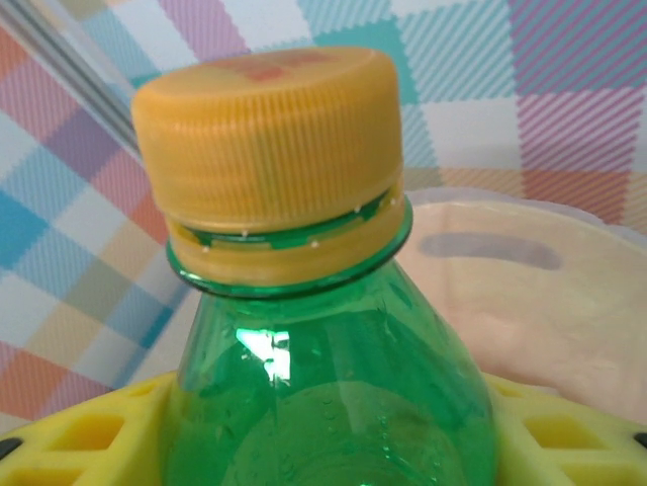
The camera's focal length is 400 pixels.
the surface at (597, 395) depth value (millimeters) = 275
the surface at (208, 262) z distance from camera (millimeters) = 60
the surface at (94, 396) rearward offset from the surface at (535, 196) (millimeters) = 283
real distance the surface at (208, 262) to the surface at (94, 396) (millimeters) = 794
